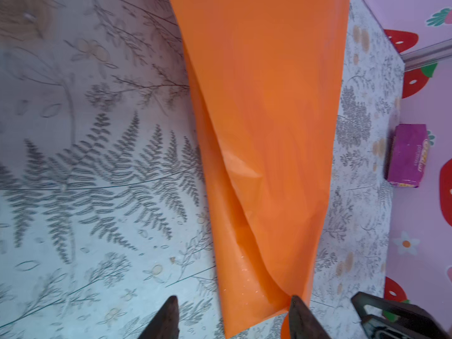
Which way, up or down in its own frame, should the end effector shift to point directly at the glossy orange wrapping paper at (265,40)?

up

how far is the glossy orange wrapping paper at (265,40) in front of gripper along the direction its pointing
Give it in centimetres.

14.1 centimetres

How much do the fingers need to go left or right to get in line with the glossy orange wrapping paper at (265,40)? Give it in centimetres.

right: 2.7 centimetres

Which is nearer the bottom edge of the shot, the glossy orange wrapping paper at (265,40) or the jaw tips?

the jaw tips

